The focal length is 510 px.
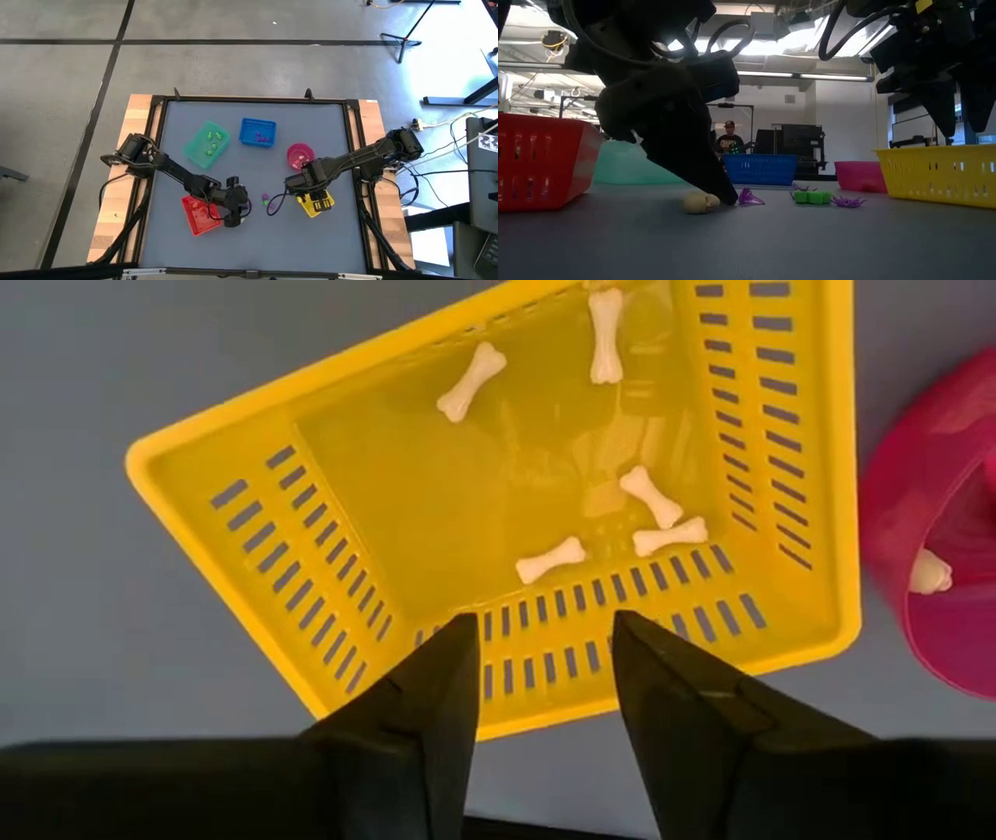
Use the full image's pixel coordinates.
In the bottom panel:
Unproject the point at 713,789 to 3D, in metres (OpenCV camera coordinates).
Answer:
(0.028, 0.030, 0.067)

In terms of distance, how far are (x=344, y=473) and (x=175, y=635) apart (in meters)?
0.108

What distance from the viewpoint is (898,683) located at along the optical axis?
0.682 feet

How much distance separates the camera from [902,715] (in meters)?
0.216

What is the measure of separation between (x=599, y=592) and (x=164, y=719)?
0.676 ft

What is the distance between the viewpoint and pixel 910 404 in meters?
0.154

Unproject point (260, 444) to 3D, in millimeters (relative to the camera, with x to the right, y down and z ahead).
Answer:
(-69, -34, 147)

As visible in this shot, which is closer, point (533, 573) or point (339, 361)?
point (339, 361)

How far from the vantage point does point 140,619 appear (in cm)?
20.4

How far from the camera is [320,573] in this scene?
0.534 feet

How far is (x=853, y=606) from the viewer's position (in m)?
0.126

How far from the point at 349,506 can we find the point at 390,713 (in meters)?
0.123

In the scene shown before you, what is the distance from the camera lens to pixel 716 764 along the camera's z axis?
0.217 ft

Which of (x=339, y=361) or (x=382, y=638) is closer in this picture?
(x=339, y=361)

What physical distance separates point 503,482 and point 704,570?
7.3 centimetres

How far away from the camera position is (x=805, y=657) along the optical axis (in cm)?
13.5

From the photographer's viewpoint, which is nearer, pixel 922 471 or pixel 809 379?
pixel 809 379
